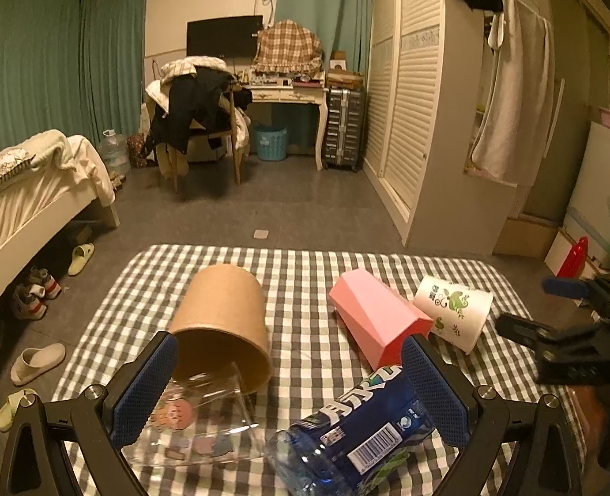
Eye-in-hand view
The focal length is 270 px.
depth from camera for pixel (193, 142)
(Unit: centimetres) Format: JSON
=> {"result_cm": 209.0}
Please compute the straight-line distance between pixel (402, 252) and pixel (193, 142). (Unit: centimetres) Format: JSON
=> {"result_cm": 189.3}
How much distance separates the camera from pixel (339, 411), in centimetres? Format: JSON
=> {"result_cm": 14.3}
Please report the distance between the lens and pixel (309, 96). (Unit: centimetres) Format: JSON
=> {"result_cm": 194.5}
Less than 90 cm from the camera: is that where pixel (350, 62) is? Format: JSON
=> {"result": false}
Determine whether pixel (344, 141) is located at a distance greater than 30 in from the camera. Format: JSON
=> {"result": true}
